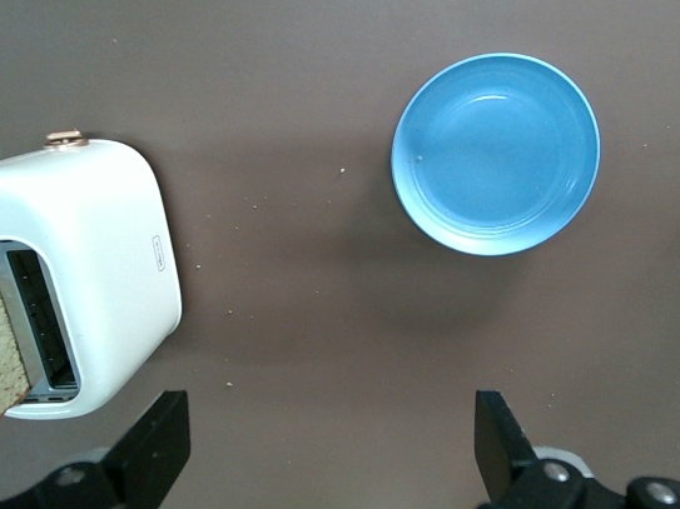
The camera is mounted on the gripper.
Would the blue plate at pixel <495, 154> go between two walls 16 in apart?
Yep.
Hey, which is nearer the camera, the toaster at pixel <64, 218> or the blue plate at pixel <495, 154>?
The toaster.
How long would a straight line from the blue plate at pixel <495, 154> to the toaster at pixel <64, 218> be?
0.38 m.
